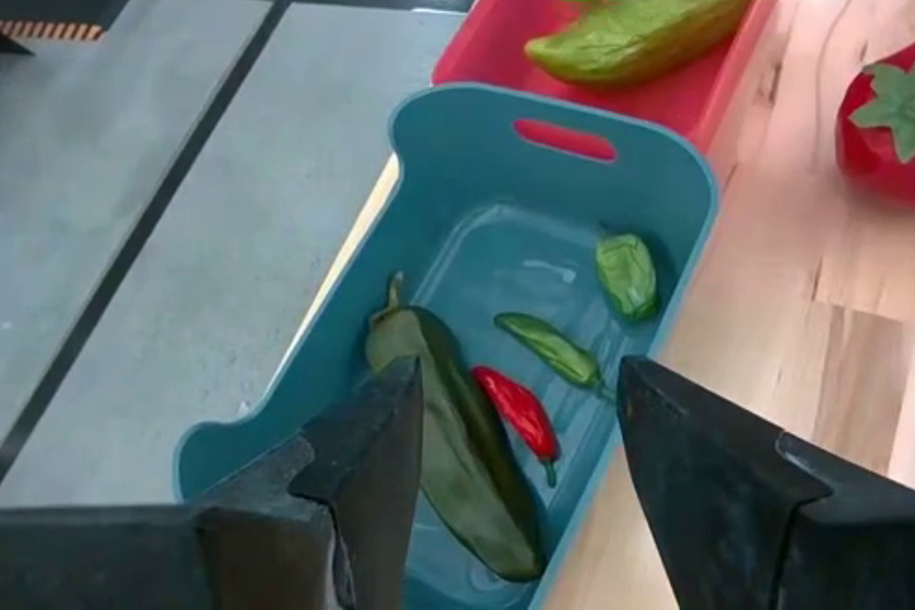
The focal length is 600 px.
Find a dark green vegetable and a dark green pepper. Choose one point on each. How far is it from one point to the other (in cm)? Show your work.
Dark green vegetable: pixel (626, 269), depth ≈ 25.9 cm
Dark green pepper: pixel (576, 366), depth ≈ 26.1 cm
Difference across the image ≈ 4.7 cm
Depth difference = 26.1 - 25.9 = 0.2 cm
Total distance = √(difference across the image² + depth difference²) = √(4.7² + 0.2²) = 4.7 cm
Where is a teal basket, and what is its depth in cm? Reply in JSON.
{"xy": [536, 173], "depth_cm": 27.9}
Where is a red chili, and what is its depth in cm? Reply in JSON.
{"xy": [519, 406], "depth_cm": 26.1}
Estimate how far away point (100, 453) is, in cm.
134.2
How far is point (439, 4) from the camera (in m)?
1.617
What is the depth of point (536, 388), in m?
0.272
